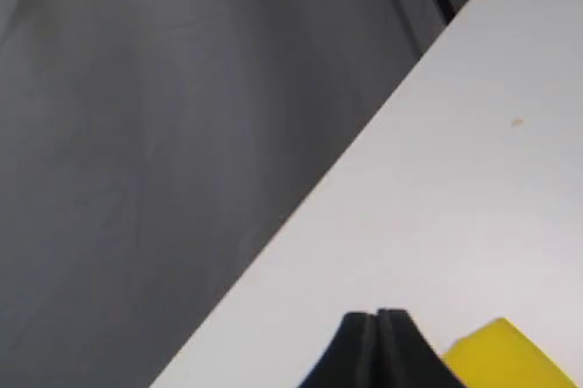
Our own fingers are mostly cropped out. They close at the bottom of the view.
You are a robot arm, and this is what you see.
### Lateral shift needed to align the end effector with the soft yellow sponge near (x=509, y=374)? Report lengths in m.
Right by 0.062 m

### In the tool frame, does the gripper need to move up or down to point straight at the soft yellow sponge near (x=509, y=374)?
Down

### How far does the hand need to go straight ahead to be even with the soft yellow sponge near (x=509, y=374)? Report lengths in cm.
12.3 cm

